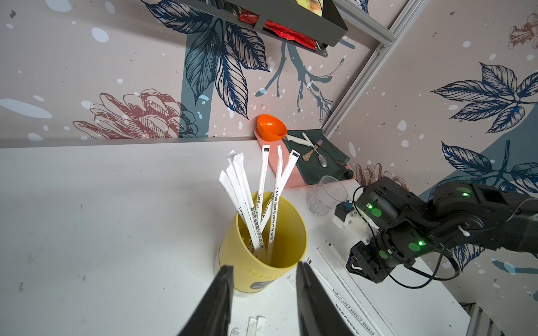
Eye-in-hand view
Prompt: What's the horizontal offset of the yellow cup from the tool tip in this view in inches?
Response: 0.6 inches to the left

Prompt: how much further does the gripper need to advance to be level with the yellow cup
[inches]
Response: Approx. 4.3 inches

